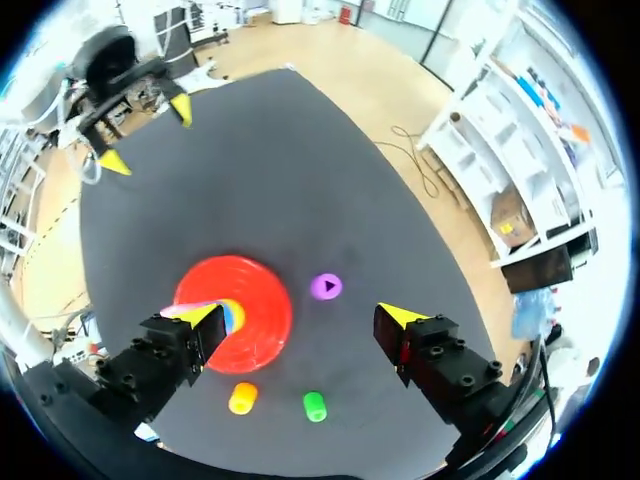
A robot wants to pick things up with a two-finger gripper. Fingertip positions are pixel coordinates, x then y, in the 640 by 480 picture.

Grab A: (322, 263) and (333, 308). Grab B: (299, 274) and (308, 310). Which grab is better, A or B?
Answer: A

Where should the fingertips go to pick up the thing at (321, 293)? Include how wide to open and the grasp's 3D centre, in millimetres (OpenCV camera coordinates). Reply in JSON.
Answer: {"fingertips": [[318, 269], [329, 305]], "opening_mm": 52, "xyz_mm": [22, 73, 283]}

